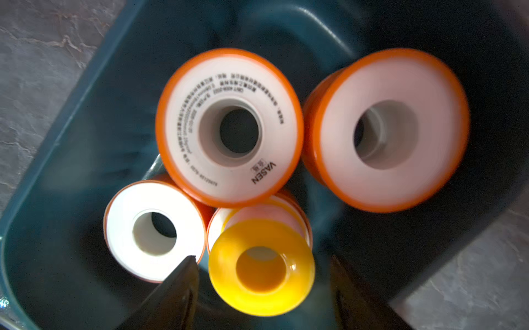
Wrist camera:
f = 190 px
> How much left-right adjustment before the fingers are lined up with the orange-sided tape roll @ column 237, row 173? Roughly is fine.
left: 12mm
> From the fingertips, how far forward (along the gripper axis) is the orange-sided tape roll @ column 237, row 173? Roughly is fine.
17mm
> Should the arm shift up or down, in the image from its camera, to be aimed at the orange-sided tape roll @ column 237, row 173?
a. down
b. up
b. up
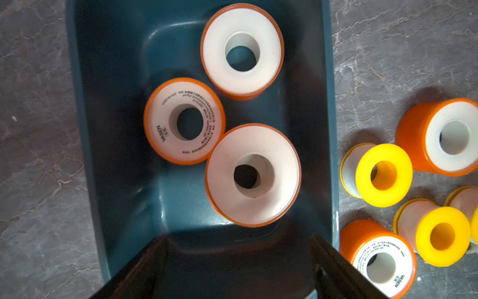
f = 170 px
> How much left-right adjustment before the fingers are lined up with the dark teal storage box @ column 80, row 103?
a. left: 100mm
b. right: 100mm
a. left: 100mm
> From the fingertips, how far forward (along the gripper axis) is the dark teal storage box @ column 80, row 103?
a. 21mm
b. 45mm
b. 45mm
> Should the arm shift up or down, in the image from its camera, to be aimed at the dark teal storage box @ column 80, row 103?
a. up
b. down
a. up
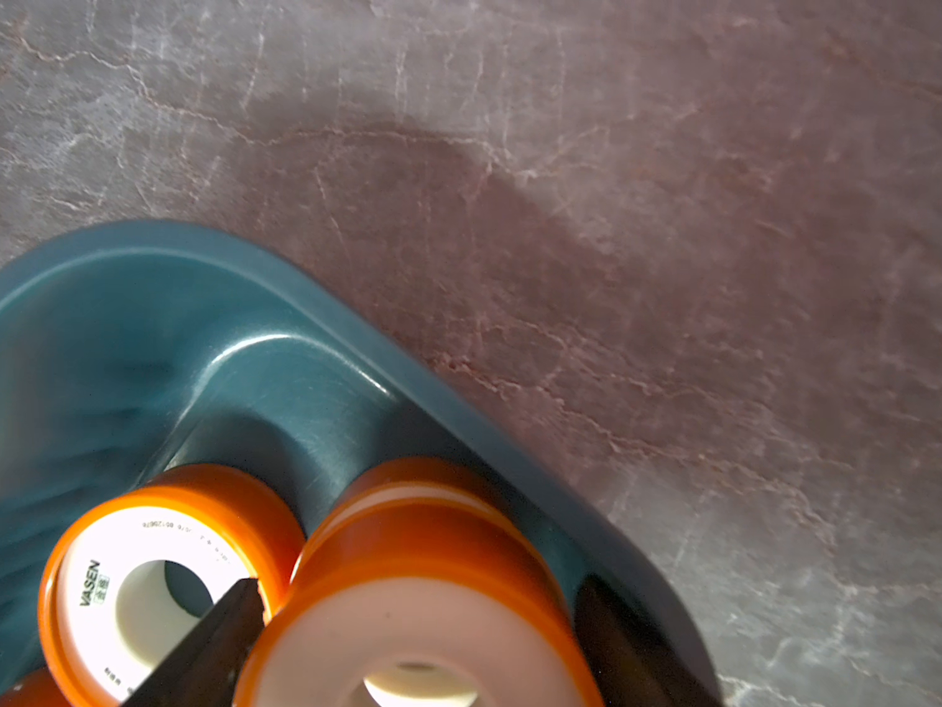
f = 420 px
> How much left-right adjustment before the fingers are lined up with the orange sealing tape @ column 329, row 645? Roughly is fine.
left: 15mm
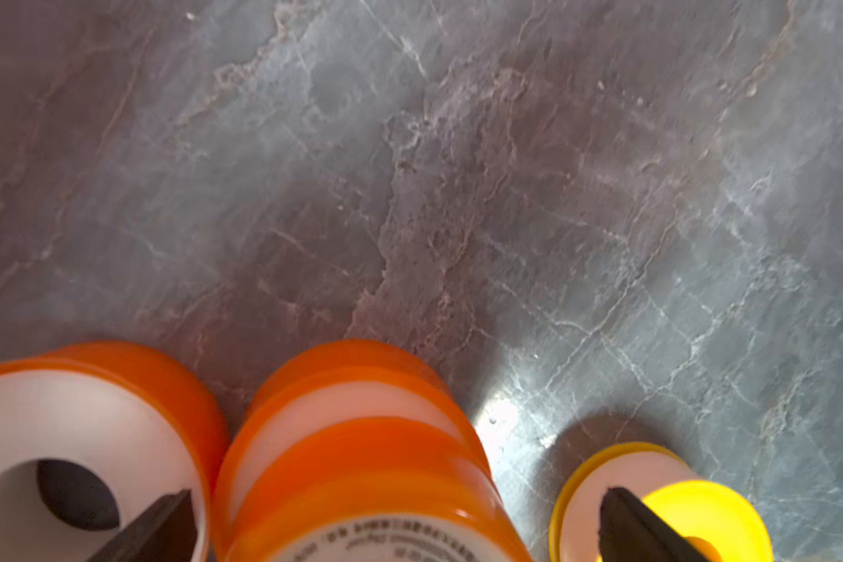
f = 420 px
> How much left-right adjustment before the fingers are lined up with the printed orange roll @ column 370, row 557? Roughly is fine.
left: 4mm
